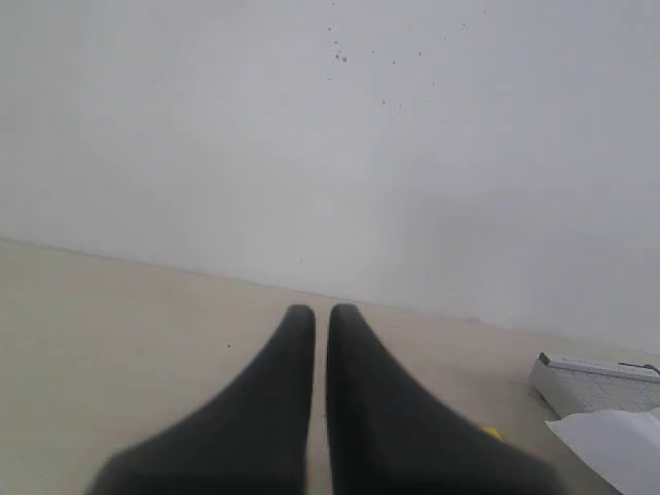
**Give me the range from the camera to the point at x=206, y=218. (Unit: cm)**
Close to 67.7 cm.

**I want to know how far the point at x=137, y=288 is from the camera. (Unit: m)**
Its depth is about 0.624 m.

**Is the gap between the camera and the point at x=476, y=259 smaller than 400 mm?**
nope

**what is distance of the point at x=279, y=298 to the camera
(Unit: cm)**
That's 68.2 cm.

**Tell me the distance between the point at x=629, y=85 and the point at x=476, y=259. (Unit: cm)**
About 29.9 cm, straight-line.

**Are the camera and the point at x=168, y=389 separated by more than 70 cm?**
nope

